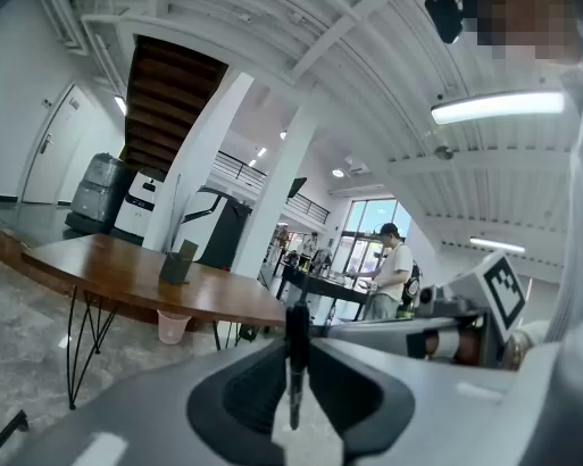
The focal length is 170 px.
[request] For this image, determine the depth of the pen holder seen at x=175, y=265. (in cm) Leave out the unit.
[reply] 54
[request] Find which of point x=438, y=261 and the person seen at x=389, y=269 lies farther from the camera.
[reply] point x=438, y=261
[request] Work out how far the person seen at x=389, y=269 is from the pen holder seen at x=175, y=265. (in cm) Leave out the unit.
[reply] 163
[request] From the viewpoint of this shot, is point x=248, y=269 under 330 centimeters away? Return a boolean.
[reply] true
[request] What's the z-distance of point x=264, y=184 from the camera, in cm? Leave out the unit.
[reply] 167
[request] Where along the depth axis is point x=274, y=221, counting from the camera, in cm? Leave out the unit.
[reply] 158
[request] Give the depth of point x=213, y=177 relative to the camera. (in cm) Leave out the unit.
[reply] 635
[request] Is point x=401, y=283 more than 330 centimeters from where the picture was taken? Return a boolean.
[reply] false
